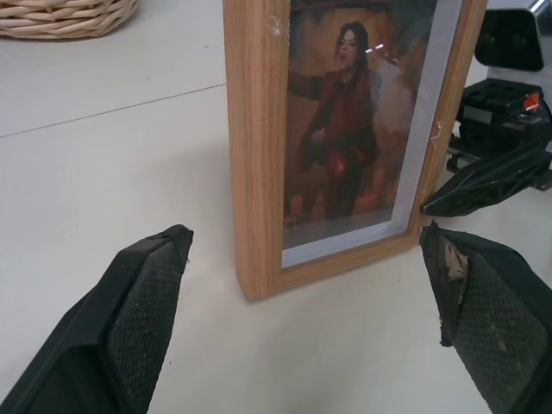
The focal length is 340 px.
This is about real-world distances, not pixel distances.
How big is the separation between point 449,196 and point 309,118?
3.37 inches

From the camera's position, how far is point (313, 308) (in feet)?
0.55

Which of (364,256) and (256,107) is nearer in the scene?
(256,107)

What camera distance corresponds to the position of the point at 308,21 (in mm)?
116

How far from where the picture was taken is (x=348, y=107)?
0.14 meters

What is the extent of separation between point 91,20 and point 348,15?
33.1 centimetres

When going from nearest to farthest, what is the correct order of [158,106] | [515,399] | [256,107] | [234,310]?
1. [515,399]
2. [256,107]
3. [234,310]
4. [158,106]

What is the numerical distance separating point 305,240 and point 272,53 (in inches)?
3.30

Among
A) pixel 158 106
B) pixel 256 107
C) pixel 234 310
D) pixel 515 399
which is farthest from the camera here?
pixel 158 106

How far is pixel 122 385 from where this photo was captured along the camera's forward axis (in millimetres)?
61

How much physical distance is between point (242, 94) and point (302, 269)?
0.09m

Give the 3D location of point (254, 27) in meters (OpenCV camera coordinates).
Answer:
(-0.007, -0.056, 0.104)

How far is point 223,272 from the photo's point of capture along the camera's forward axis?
0.18 m

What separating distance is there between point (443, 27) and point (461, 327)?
0.12m

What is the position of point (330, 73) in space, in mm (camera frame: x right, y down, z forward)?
(21, -52, 130)

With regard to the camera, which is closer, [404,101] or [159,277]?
[159,277]

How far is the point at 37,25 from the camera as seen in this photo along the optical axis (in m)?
0.33

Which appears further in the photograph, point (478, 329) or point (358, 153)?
point (358, 153)

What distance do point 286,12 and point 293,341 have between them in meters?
0.13

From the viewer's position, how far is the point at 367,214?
0.17 metres

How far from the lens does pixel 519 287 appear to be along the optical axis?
64 mm

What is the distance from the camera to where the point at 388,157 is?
0.16 m

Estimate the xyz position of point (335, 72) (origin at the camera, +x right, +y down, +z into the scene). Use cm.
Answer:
(2.3, -5.3, 13.1)
